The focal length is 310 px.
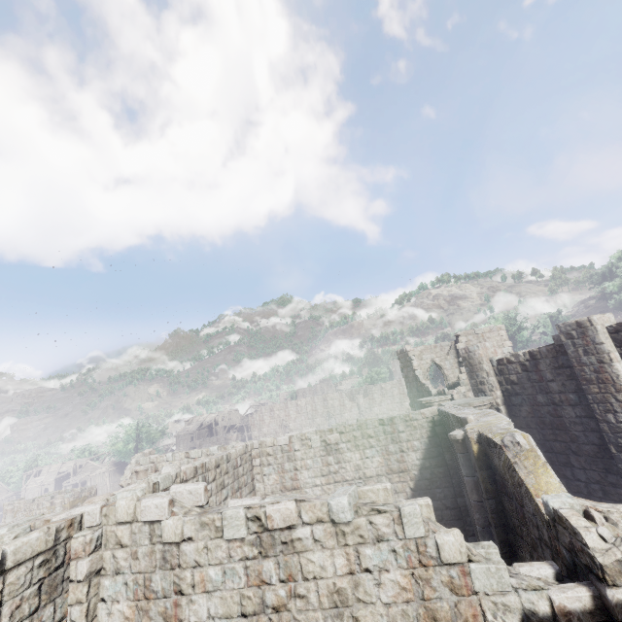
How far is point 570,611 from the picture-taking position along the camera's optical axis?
4461mm

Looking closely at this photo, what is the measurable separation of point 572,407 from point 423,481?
6.63m

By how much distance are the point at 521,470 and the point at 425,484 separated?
749 cm

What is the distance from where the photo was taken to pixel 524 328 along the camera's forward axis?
180 feet

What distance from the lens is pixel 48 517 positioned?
6.75 m

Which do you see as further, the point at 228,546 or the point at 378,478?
the point at 378,478

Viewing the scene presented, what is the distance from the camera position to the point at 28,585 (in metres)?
5.15

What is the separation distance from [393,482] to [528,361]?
800cm

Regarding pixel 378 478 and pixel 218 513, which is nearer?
pixel 218 513

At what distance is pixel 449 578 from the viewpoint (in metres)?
4.93

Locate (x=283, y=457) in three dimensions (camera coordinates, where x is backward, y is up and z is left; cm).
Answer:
(-1500, -705, 134)

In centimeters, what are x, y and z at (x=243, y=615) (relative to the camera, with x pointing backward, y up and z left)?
(-534, -523, 116)

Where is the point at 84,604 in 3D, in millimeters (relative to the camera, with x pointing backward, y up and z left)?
(-5621, -5296, 4102)

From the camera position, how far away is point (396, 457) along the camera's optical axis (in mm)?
14016

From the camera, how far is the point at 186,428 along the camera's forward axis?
221 ft

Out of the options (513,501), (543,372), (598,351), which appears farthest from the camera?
(543,372)

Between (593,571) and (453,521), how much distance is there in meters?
10.2

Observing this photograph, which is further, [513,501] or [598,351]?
[598,351]

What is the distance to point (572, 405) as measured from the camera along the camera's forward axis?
12.1m

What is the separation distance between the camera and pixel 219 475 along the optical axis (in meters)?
11.7

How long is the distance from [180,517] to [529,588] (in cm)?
590

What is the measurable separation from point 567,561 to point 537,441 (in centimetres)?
1004

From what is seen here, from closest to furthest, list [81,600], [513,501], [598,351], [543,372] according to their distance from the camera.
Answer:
[81,600] < [513,501] < [598,351] < [543,372]
